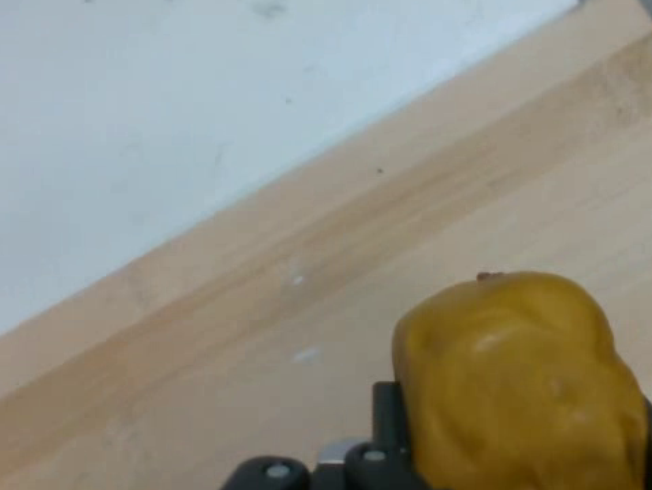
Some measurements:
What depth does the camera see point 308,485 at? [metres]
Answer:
About 0.13 metres
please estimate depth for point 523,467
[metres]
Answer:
About 0.14 metres
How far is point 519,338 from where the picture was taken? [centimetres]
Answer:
About 15 centimetres
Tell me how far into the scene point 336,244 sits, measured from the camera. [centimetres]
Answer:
About 29 centimetres
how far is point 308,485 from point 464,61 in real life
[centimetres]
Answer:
About 20 centimetres
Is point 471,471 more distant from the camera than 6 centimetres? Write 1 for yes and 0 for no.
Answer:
1
